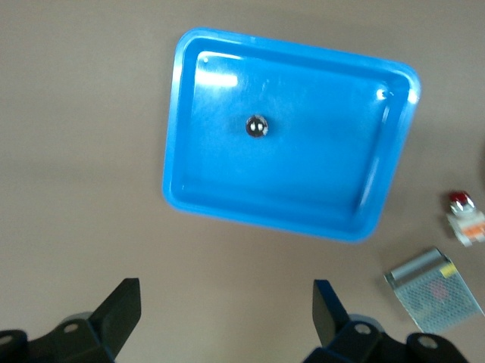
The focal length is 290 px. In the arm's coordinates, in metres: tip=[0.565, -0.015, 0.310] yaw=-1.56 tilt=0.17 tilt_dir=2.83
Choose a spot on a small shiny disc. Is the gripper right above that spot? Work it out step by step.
Small shiny disc: pixel (257, 125)
Spot straight below the gripper: (249, 174)
Error right in the image ≈ 0.014 m
Error up in the image ≈ 0.079 m
Image right, in the arm's axes = (cos(yaw), sin(yaw)) = (cos(-1.56), sin(-1.56)) = (0.011, -1.000)
Image up, in the arm's axes = (-sin(yaw), cos(yaw)) = (1.000, 0.011)
Move = error right × image right + error up × image up = 0.014 × (0.011, -1.000) + 0.079 × (1.000, 0.011) = (0.079, -0.013) m
New position = tip + move = (0.565, -0.015) + (0.079, -0.013) = (0.644, -0.028) m
Length of the move = √(0.079² + (-0.013)²) = 0.080 m
Lined up (within 0.02 m)? 0.080 ≥ 0.02, so no
